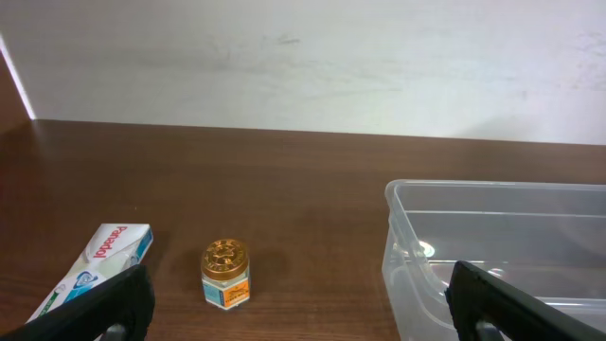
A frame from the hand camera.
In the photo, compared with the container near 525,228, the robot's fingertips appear lower.
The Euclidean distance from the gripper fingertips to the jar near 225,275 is 176 mm.
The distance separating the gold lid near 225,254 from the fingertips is 184 mm.
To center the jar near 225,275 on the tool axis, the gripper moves 64 mm left and 114 mm down.
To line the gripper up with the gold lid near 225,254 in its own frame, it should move 67 mm left and 107 mm down.
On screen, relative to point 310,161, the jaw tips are lower.
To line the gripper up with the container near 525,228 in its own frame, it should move 223 mm right and 116 mm down.
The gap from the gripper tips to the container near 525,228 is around 309 mm.
